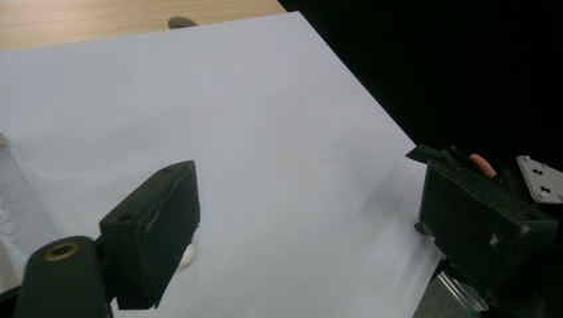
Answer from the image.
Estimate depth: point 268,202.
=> about 33.9 cm
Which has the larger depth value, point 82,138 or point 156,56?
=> point 156,56
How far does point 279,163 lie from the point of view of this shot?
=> about 37.4 cm
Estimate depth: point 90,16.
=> about 37.3 cm
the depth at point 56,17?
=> about 34.9 cm
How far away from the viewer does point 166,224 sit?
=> about 7.3 cm
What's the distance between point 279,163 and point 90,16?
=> about 31.3 cm
